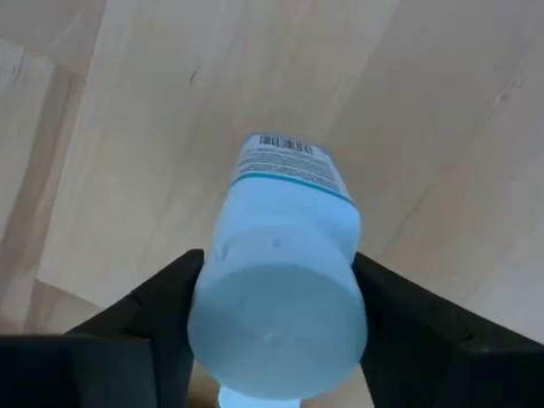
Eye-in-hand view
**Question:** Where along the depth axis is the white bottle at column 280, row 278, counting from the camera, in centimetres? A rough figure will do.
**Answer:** It's about 7 centimetres away.

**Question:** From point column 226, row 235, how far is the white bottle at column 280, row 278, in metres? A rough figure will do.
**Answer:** About 0.02 metres.

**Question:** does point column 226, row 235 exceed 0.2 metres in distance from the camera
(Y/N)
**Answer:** N

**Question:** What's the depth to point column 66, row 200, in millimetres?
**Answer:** Roughly 158 millimetres from the viewpoint.

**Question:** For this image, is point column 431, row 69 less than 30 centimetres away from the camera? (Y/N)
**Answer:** Y

